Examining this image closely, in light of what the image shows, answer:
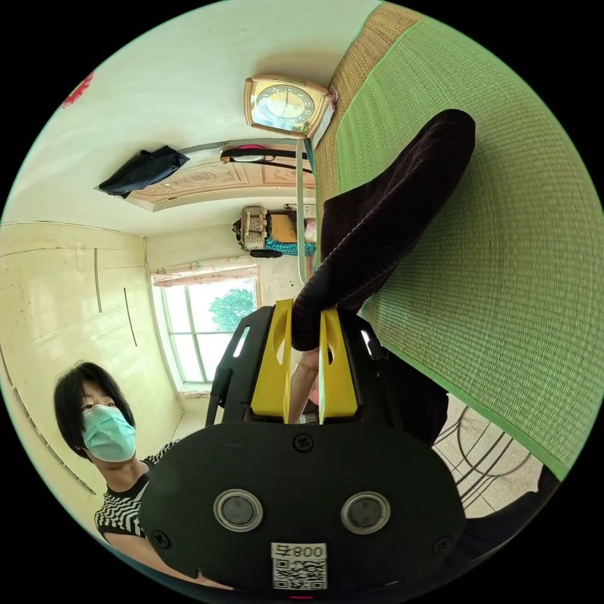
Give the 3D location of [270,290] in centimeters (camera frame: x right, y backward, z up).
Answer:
(-57.6, -298.2, 30.5)

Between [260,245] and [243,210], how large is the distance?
20.30 inches

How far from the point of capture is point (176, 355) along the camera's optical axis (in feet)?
10.739

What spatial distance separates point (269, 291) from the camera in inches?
117.61

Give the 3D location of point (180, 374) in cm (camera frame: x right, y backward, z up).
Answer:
(-292.6, -341.3, -158.4)

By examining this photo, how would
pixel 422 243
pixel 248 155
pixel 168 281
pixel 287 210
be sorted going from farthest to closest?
pixel 168 281 > pixel 287 210 > pixel 248 155 > pixel 422 243

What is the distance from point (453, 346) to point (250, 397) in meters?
0.250

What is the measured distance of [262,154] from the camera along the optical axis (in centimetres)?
83.6

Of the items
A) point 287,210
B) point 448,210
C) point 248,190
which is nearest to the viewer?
point 448,210

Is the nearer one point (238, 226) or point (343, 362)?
point (343, 362)

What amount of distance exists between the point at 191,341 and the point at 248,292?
1.708 m

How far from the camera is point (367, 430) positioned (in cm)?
4.7

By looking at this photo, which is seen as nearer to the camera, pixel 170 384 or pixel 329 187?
pixel 329 187

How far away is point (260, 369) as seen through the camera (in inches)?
2.91

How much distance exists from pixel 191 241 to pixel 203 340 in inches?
76.35

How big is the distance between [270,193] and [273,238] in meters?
0.583

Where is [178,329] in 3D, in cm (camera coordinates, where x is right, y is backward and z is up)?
(-262.9, -312.8, -44.6)

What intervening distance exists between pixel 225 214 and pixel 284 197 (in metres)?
0.942

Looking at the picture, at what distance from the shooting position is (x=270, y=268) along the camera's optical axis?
2.880 m

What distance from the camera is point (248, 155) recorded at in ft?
2.737

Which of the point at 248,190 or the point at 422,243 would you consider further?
the point at 248,190

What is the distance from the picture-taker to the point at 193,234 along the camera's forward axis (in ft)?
8.121

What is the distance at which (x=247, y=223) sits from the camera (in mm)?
1946
